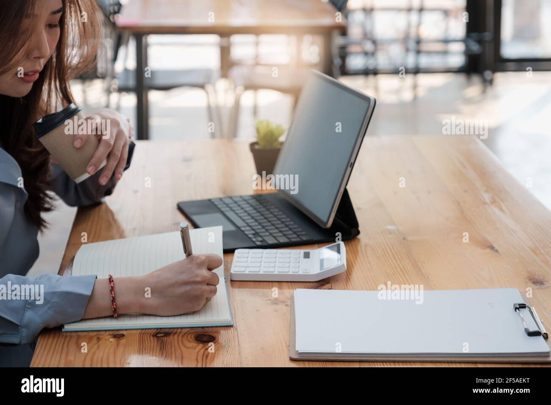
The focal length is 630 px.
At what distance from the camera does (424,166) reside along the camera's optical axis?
148cm

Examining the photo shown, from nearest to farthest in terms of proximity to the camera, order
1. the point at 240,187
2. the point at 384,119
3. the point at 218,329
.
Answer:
the point at 218,329, the point at 240,187, the point at 384,119

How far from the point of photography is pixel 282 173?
1.31 m

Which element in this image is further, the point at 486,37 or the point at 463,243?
the point at 486,37

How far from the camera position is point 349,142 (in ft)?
3.57

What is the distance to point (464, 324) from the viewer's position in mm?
821

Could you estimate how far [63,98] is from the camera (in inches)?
52.8

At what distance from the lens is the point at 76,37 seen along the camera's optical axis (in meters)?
1.30

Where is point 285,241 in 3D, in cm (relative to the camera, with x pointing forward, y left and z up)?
(110, -2, -7)

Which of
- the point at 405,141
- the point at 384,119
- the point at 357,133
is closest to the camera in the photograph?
the point at 357,133

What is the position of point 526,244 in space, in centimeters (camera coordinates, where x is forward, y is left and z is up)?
(107, -43, -7)

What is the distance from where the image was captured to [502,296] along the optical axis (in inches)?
34.8

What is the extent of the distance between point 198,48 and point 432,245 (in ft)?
14.5

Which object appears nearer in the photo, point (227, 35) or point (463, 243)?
point (463, 243)

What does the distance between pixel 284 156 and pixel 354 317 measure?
548 mm

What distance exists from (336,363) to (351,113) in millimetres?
483

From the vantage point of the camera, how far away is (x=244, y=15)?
11.1ft

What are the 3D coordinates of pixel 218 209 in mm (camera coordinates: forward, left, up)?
(1241, 112, -14)

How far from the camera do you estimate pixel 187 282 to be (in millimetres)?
867

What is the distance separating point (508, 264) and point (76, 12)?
0.93 meters

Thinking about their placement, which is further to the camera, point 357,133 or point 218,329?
point 357,133

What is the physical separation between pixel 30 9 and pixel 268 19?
7.72 feet
